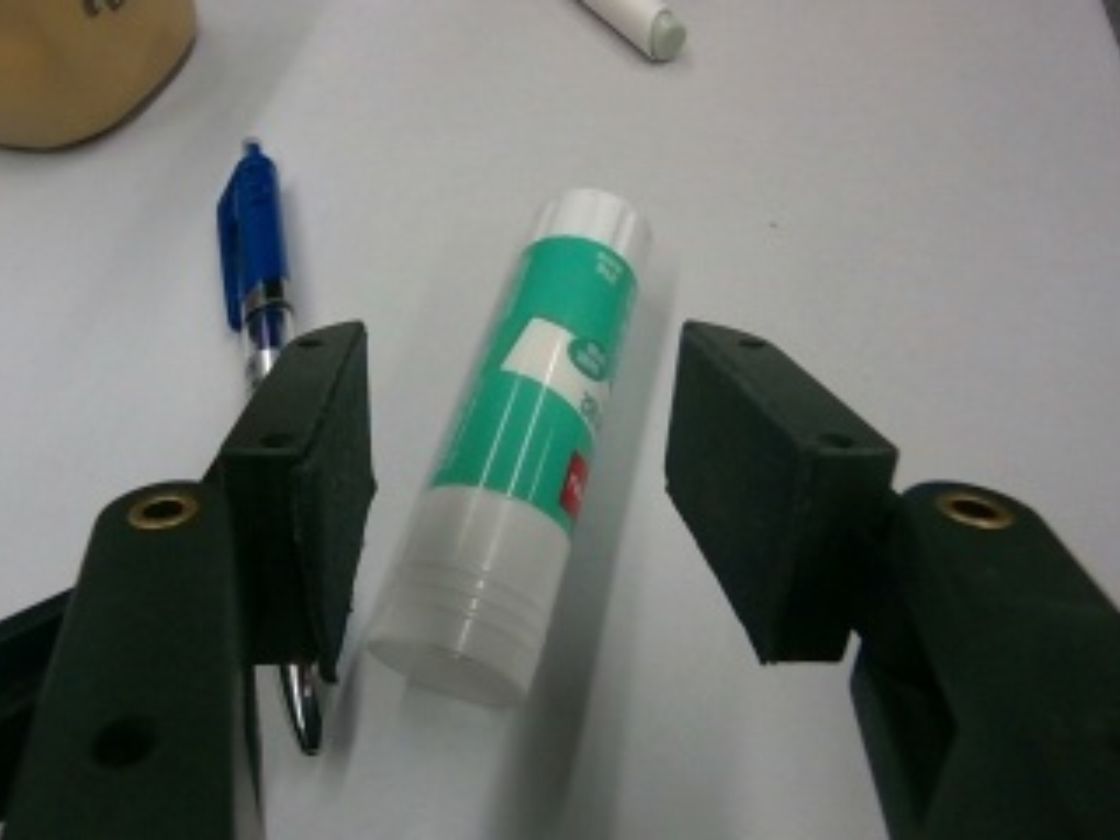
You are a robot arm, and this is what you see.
If the image were rotated 180 degrees, which side would the tan cup be on, right or left?
A) left
B) right
Answer: B
For the longest reach from an image edge to the tan cup, should the arm enter from the right or left edge?
A) right
B) left
Answer: A
